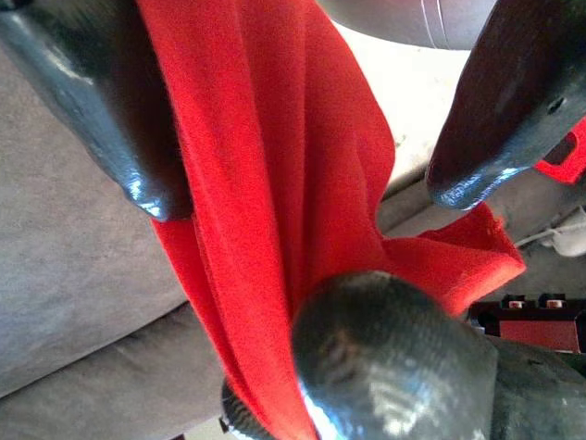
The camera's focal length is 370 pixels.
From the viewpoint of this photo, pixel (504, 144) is 68 mm away.
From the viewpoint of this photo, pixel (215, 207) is 65 mm away.
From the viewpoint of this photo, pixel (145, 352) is 595 mm away.
